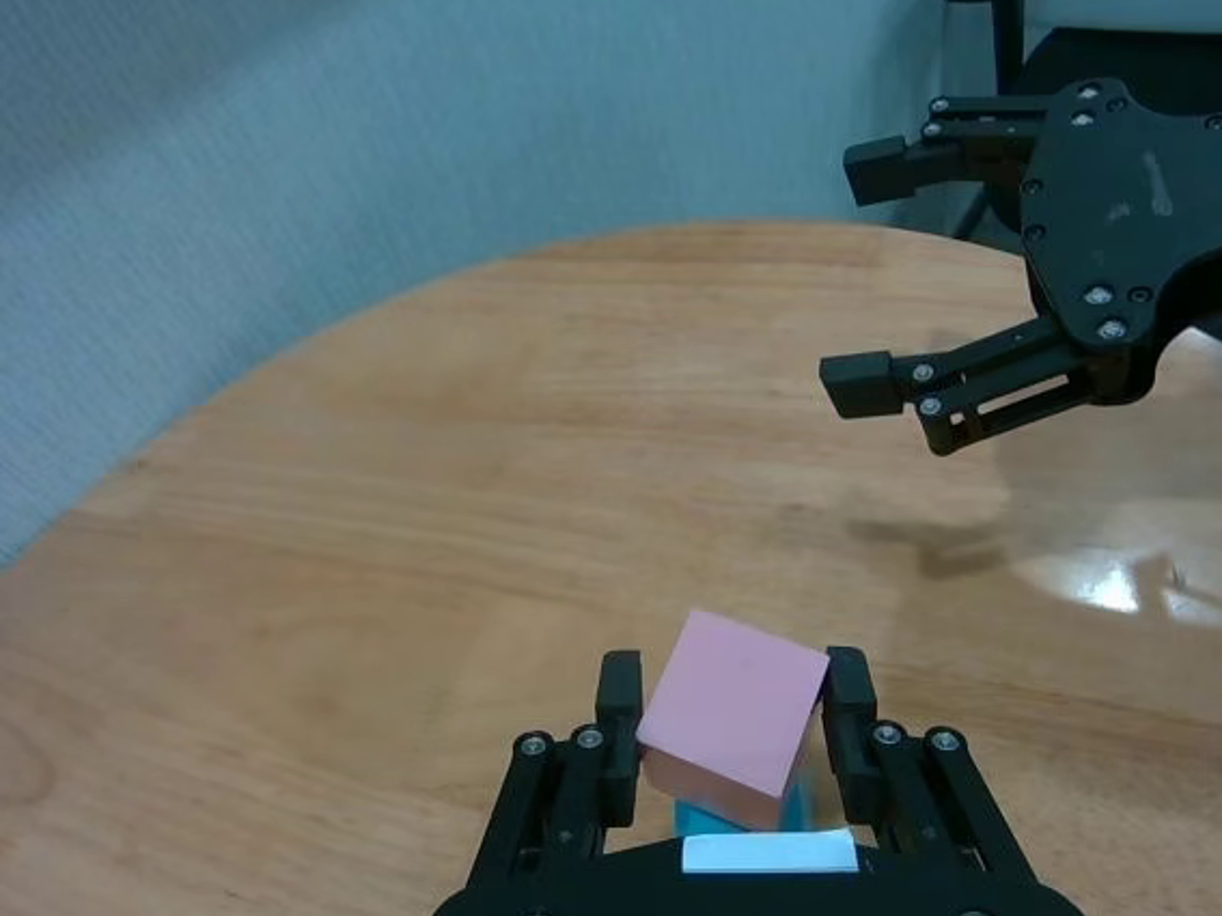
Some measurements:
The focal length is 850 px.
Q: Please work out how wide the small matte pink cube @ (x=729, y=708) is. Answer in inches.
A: 1.2 inches.
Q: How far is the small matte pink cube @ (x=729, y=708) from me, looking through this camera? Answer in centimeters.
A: 16.3 centimeters.
